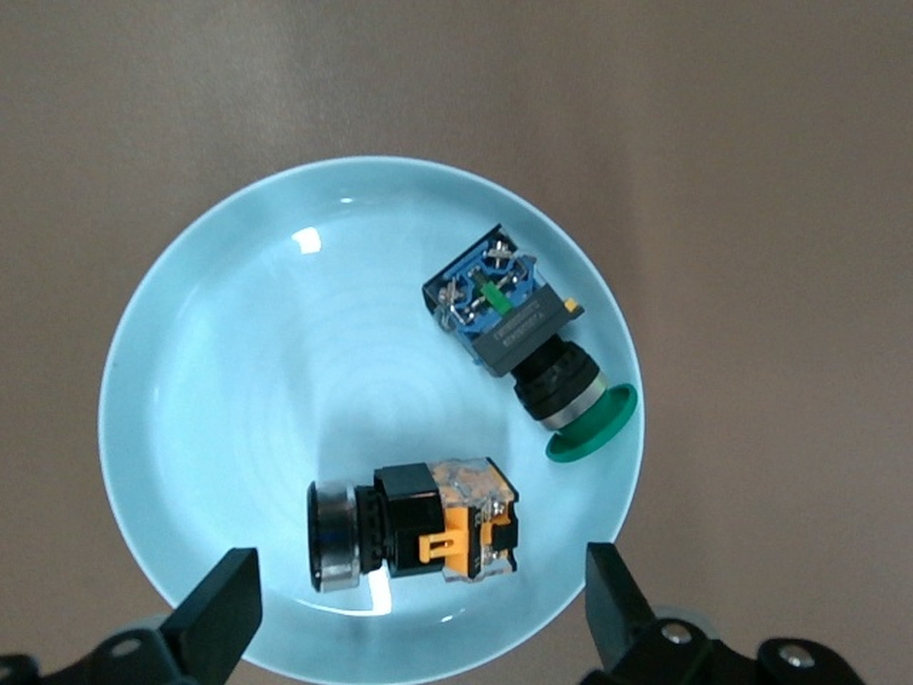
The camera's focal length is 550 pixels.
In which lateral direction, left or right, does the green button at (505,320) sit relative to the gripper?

right

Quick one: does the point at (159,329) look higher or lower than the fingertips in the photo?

Higher.

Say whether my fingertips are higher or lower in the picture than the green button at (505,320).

Lower.

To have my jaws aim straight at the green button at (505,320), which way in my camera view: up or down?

up

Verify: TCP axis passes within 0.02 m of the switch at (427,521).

Yes.

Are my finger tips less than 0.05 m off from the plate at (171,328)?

No.

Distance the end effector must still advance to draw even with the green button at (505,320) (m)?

0.017

